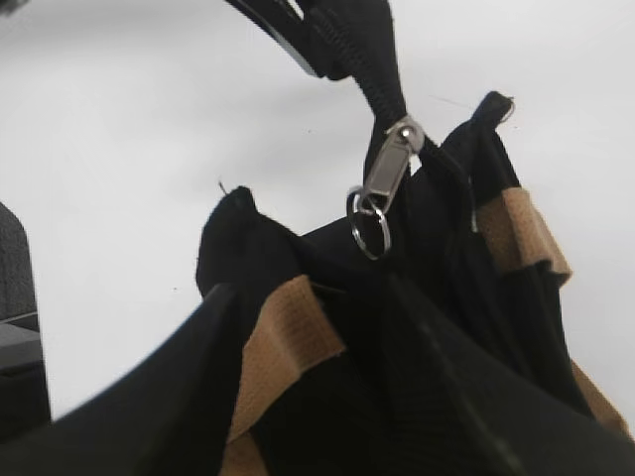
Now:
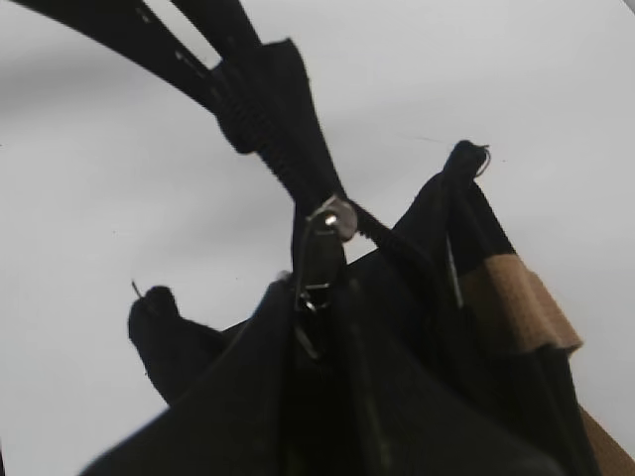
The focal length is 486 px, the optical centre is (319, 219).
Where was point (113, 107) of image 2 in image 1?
[157, 44]
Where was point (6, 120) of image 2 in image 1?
[57, 47]
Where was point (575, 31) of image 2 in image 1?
[598, 10]
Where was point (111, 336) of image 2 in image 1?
[150, 252]
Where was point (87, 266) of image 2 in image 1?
[130, 189]
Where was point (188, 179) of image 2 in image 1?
[224, 119]
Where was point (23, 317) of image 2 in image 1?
[71, 229]
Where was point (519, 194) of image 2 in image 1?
[528, 159]
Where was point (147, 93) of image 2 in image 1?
[190, 33]
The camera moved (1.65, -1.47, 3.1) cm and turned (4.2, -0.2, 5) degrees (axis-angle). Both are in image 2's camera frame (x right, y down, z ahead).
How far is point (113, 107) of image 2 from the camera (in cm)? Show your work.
Same point in image 1: (157, 44)
Lens distortion: small
Without the rotation = (157, 44) rotated by (-4.2, 0.2, -5) degrees = (150, 98)
Disparity in x = 150 - 113 = 37 px
Pixels from centre = 150 - 319 = -169 px
Depth = (focal length · move right - pixels from centre · move ahead) / disparity = (486 · 1.65 - (-169) · 3.1) / 37 = (801.9 - (-523.9)) / 37 = 1325.8 / 37 = 35.8 cm
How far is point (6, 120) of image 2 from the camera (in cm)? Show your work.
Same point in image 1: (57, 47)
Lens distortion: small
Without the rotation = (57, 47) rotated by (-4.2, 0.2, -5) degrees = (53, 109)
Disparity in x = 53 - 6 = 47 px
Pixels from centre = 53 - 319 = -266 px
Depth = (focal length · move right - pixels from centre · move ahead) / disparity = (486 · 1.65 - (-266) · 3.1) / 47 = (801.9 - (-824.6)) / 47 = 1626.5 / 47 = 34.6 cm
